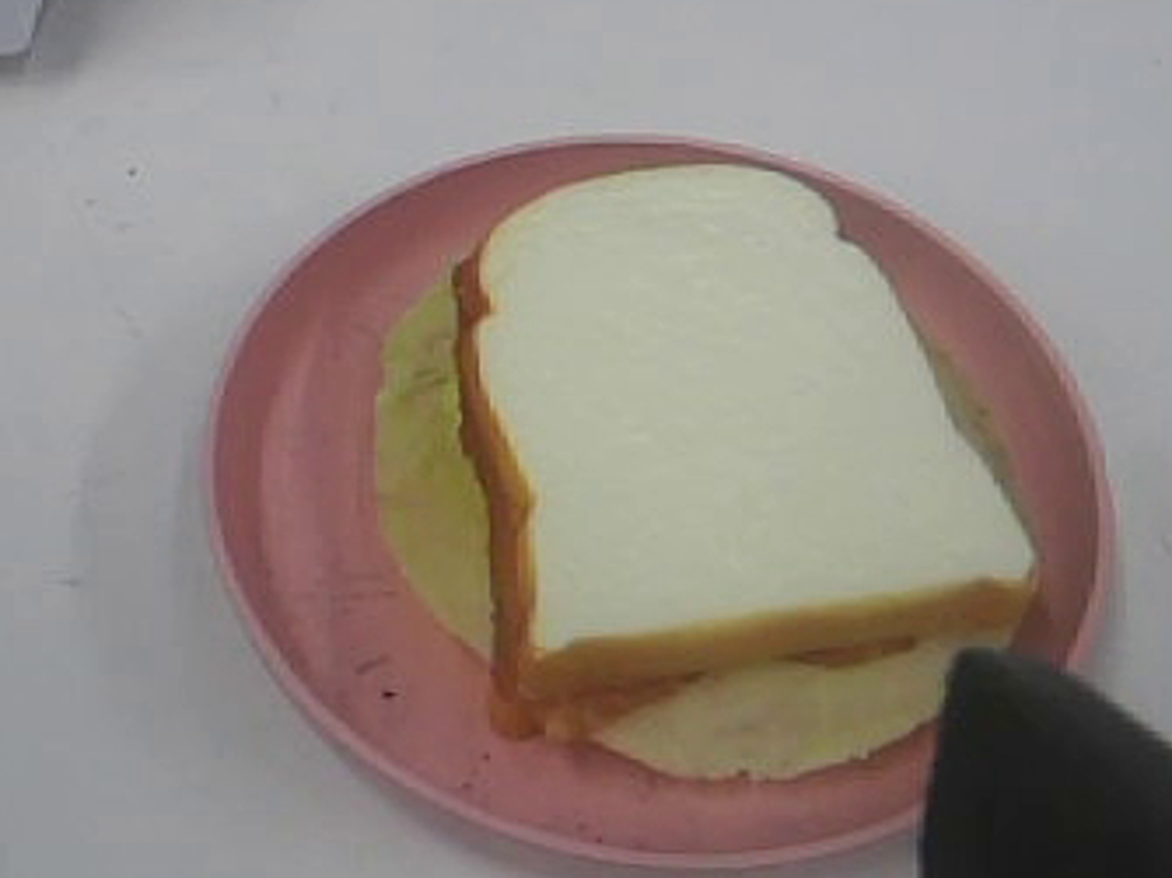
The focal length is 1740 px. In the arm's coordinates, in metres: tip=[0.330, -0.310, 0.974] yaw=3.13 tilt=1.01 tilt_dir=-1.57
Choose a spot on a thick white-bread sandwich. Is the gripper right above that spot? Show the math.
Thick white-bread sandwich: at (732, 432)
Where the gripper would land: below the image
Offset right in the image ≈ 0.067 m
Offset up in the image ≈ 0.161 m
Image right, in the arm's axes = (cos(yaw), sin(yaw)) = (cos(3.13), sin(3.13)) = (-1.000, 0.012)
Image up, in the arm's axes = (-sin(yaw), cos(yaw)) = (-0.012, -1.000)
Move = offset right × image right + offset up × image up = 0.067 × (-1.000, 0.012) + 0.161 × (-0.012, -1.000) = (-0.069, -0.160) m
Goal = tip + move = (0.330, -0.310) + (-0.069, -0.160) = (0.261, -0.470) m
Length of the move = √((-0.069)² + (-0.160)²) = 0.174 m
Lined up (within 0.02 m)? 0.174 ≥ 0.02, so no
